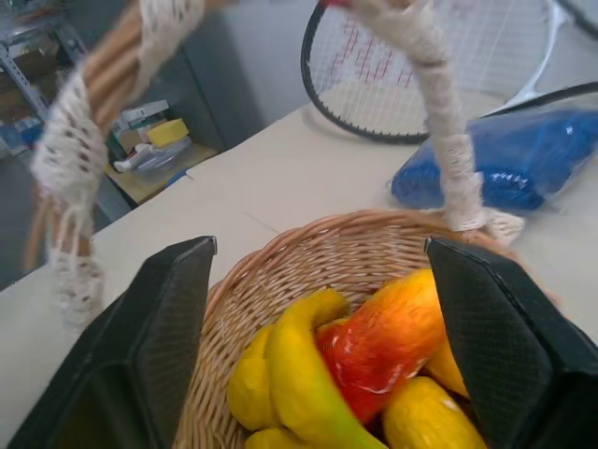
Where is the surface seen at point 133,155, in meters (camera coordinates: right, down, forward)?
(-0.454, -0.193, 1.033)

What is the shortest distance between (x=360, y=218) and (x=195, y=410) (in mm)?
154

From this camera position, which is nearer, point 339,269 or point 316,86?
point 339,269

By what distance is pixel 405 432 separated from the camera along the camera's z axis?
0.557 feet

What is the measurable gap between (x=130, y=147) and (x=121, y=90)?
111.9 cm

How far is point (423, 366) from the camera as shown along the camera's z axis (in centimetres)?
19.1

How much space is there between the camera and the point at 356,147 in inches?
19.23

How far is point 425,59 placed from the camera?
0.14 m

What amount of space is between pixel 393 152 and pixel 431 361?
0.30 m

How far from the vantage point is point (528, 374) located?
2.43 inches

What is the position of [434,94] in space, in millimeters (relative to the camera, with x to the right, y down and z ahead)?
(58, -53, 150)

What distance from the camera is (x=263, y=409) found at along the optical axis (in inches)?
7.48

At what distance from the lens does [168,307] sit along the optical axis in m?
0.07

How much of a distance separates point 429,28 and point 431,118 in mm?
40

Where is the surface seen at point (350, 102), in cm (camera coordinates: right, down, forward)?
(8.2, -17.6, 53.3)

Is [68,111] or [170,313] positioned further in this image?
[68,111]

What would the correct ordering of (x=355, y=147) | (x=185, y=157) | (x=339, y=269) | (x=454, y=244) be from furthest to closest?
(x=185, y=157), (x=355, y=147), (x=339, y=269), (x=454, y=244)

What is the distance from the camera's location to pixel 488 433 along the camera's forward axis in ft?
0.23

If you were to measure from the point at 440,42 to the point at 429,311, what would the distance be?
121mm

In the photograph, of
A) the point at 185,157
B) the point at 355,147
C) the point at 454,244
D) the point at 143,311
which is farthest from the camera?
the point at 185,157

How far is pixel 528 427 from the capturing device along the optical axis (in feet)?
0.20

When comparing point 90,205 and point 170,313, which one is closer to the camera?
point 170,313

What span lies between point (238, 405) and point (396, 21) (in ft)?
0.64
